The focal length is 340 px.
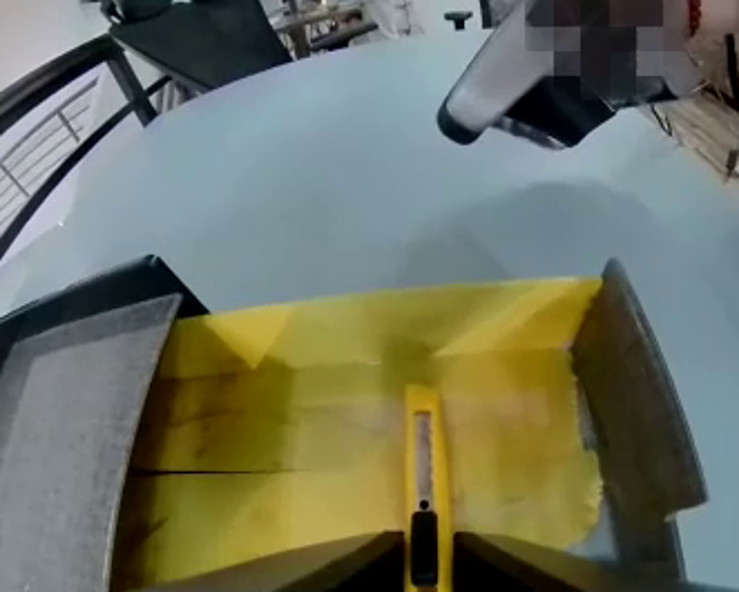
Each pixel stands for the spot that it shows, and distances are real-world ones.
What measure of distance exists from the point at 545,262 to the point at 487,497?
0.128m

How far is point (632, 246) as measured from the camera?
0.169 meters

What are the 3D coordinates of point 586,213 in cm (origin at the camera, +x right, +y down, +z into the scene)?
(13.8, -6.0, 19.5)

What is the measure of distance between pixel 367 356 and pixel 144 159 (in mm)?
559

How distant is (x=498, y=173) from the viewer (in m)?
0.240

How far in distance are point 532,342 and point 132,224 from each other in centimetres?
39.0

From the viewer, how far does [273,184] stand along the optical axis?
29.6cm

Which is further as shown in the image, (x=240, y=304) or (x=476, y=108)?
(x=240, y=304)

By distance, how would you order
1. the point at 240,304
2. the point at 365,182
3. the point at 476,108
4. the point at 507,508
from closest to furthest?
the point at 507,508
the point at 476,108
the point at 240,304
the point at 365,182

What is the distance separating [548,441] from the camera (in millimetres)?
111

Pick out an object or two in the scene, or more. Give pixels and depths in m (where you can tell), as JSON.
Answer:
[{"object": "yellow box", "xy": [365, 369], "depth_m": 0.143}, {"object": "utility knife", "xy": [420, 546]}]

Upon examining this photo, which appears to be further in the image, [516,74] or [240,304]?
[240,304]

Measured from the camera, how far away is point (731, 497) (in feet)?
0.238

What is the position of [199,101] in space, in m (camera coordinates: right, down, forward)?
(-0.355, -0.412, 0.664)

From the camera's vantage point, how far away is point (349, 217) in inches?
9.21

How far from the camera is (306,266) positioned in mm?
208

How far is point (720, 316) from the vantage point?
127 mm

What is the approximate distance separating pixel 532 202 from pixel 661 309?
10.8 cm
